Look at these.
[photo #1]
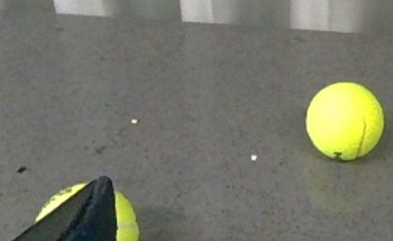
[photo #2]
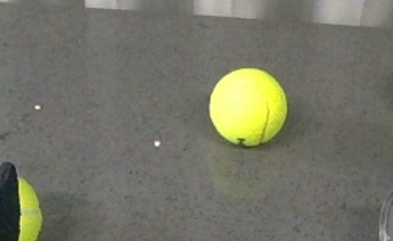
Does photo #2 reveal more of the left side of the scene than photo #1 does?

no

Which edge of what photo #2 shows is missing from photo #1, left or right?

right

